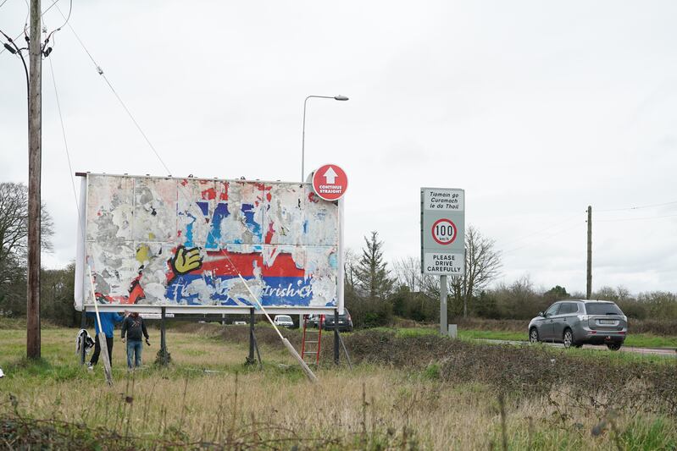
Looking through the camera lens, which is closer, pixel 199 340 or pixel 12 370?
pixel 12 370

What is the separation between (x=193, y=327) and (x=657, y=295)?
35884 millimetres

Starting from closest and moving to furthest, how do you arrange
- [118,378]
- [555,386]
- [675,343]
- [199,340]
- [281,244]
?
[555,386] → [118,378] → [281,244] → [675,343] → [199,340]

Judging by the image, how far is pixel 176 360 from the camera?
20958mm

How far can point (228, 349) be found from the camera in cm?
3116

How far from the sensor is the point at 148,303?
57.0ft

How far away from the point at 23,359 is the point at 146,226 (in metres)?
4.31

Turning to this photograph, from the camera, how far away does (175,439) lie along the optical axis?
250 inches

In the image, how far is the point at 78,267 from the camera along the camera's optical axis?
55.7 feet

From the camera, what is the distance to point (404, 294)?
59.2 meters

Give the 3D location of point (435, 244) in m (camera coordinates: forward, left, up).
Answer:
(20.83, -2.77, -0.53)

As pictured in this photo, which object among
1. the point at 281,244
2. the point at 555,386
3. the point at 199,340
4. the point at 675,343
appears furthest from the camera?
the point at 199,340

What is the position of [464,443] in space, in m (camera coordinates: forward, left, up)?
(6.86, -1.19, -2.06)

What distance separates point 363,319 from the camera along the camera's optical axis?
53.7 meters

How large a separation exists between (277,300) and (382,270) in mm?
41990

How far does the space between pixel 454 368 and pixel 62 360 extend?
38.9 ft

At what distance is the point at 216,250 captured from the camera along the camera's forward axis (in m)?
17.7

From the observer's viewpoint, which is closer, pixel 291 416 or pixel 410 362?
pixel 291 416

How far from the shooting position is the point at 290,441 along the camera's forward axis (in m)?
6.82

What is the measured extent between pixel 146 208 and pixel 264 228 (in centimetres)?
289

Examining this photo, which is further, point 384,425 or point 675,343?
point 675,343

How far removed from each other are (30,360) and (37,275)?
2.02 m

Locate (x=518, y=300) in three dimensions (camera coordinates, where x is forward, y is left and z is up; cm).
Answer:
(5409, -1342, -561)
